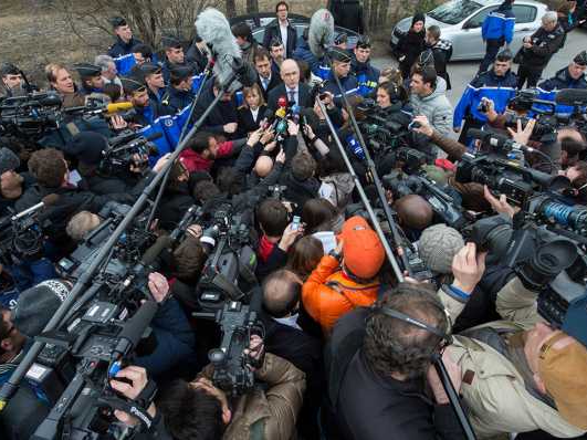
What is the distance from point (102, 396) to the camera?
1.33 meters

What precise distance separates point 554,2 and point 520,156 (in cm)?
1605

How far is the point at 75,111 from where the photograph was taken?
12.1 ft

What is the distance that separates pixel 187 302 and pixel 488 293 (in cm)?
196

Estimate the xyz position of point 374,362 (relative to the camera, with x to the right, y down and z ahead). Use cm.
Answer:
(33, 59, 155)

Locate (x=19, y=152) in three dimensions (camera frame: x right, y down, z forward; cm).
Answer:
(-284, -70, 384)

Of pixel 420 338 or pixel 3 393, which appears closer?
pixel 3 393

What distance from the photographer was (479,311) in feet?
7.46

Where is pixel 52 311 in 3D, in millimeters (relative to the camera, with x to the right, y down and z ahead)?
(-1244, 471, 1912)

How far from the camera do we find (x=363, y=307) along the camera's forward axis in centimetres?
197

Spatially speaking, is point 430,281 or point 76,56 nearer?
point 430,281

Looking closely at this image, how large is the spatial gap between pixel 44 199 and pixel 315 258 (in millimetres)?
2138

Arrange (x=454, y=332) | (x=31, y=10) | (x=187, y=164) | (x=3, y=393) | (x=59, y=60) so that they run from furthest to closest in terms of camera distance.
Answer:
(x=31, y=10) → (x=59, y=60) → (x=187, y=164) → (x=454, y=332) → (x=3, y=393)

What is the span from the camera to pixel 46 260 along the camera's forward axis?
271cm

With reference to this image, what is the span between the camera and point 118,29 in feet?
24.6

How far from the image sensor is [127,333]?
4.92 ft

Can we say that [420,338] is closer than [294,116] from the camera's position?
Yes

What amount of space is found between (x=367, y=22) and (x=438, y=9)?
2468 mm

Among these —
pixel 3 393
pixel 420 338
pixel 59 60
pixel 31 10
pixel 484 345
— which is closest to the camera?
pixel 3 393

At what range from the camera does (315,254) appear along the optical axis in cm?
261

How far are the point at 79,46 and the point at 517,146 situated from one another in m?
13.5

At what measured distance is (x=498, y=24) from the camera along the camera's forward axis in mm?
8106

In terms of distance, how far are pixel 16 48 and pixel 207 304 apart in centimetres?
1411
